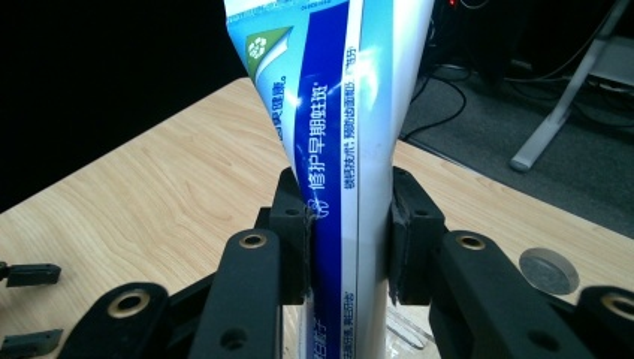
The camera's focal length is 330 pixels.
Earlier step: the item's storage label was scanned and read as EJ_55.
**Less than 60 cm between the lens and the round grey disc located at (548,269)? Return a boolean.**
true

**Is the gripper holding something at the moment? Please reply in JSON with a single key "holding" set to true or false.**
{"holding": true}

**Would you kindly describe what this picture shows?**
A black robotic gripper holds a blue-and-white tube with Chinese writing above a light wooden table, with a round grey object off to the right.

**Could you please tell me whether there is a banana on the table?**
No, there is no banana on the table.

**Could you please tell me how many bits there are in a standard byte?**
Eight bits

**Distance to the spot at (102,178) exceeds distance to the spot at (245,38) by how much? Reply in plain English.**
The depth gap between the spot at (245,38) and the farther spot at (102,178) is 36.1 cm.

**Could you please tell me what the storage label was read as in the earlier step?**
EJ_55

